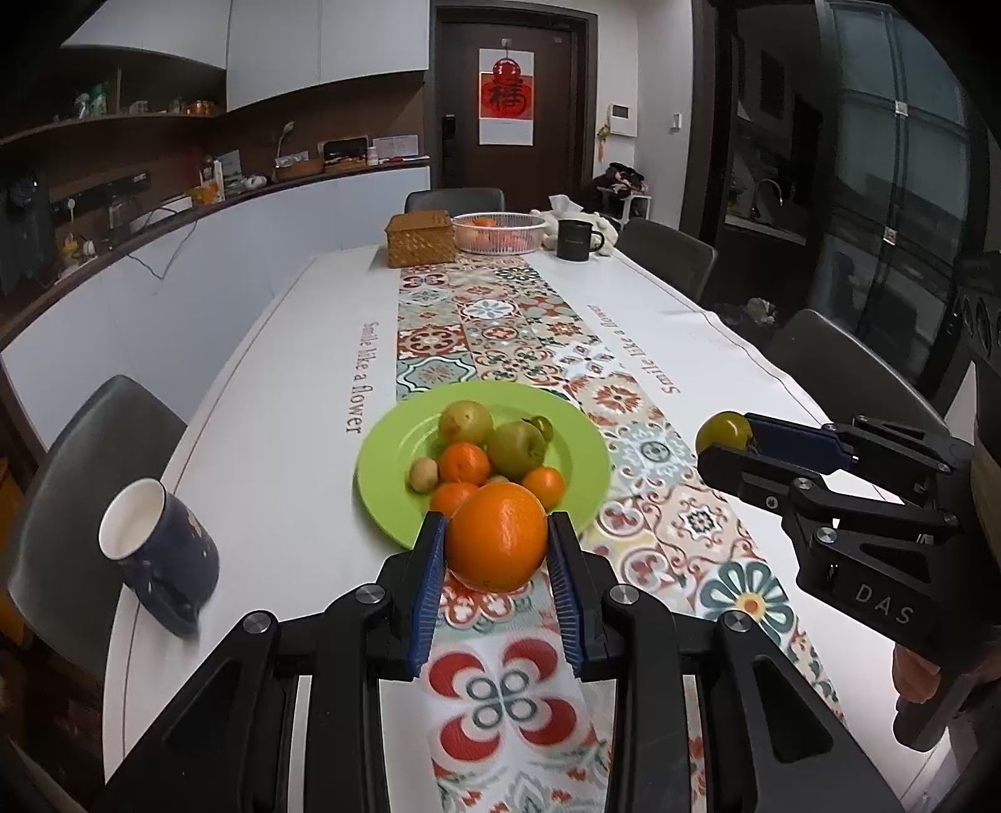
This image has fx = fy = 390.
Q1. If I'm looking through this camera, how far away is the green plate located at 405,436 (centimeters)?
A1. 35.9

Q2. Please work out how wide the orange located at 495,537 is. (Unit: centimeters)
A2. 3.1

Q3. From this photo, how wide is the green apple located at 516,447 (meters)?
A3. 0.047

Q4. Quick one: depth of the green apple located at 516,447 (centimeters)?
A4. 30.4

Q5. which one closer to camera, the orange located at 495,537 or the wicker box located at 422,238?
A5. orange

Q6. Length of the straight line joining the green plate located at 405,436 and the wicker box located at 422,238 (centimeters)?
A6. 62.4

